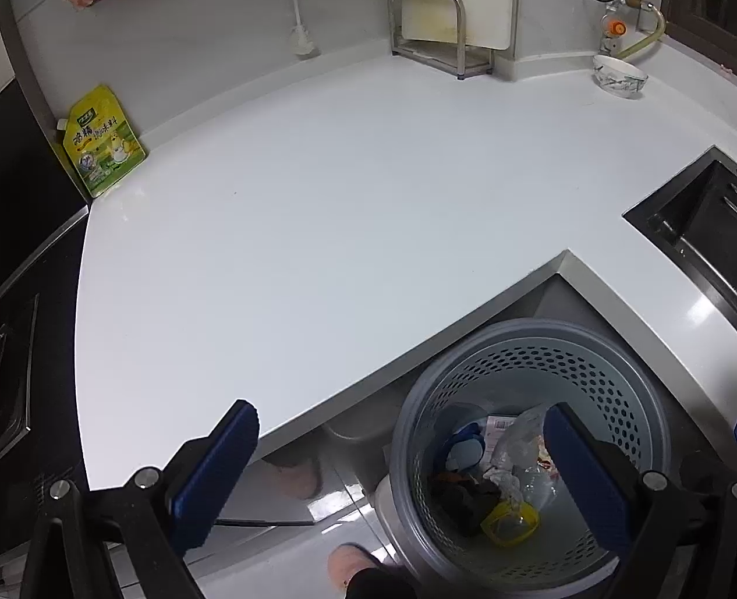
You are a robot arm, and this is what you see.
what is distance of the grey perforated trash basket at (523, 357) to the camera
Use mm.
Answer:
352
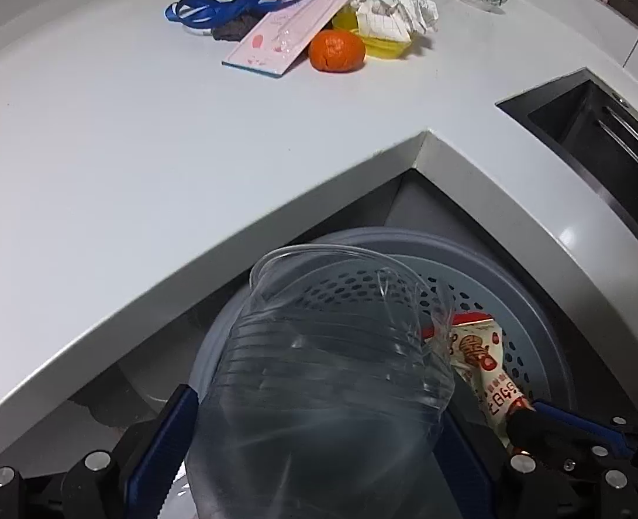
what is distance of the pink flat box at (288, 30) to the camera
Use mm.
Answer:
242
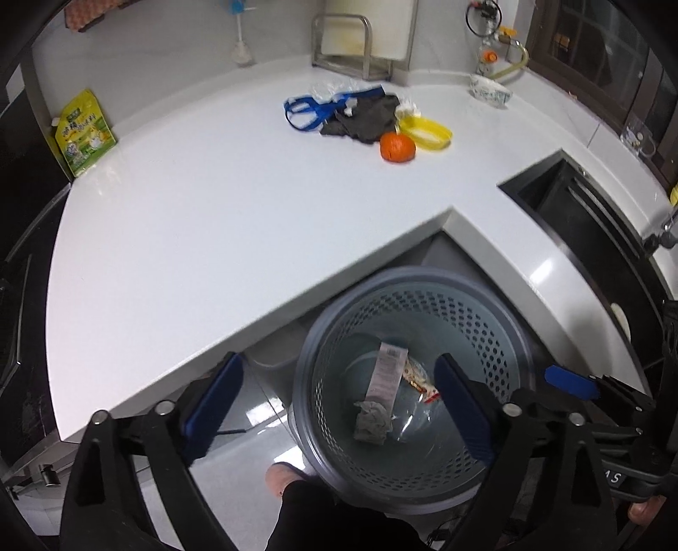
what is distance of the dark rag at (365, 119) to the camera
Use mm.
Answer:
294
